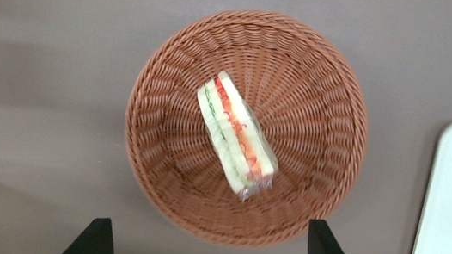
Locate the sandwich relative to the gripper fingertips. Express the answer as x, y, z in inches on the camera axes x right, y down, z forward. [0.4, -1.3, 7.7]
